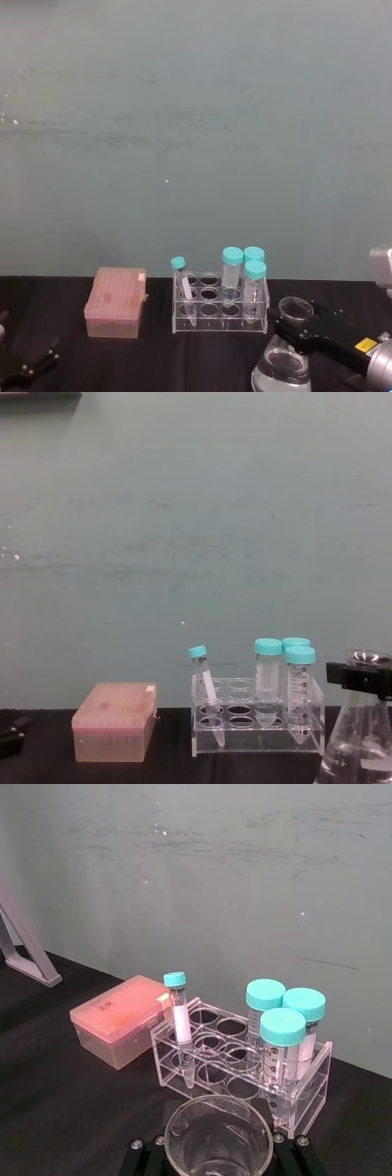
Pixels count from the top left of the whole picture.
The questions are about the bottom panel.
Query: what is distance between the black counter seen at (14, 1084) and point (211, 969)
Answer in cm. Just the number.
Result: 54.6
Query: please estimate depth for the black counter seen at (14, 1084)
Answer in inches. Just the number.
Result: 15.9
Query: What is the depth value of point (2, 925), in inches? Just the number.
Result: 26.1
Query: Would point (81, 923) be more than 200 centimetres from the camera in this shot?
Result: no
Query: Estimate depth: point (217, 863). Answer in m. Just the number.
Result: 0.717
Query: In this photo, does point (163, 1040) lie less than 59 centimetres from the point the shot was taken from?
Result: yes
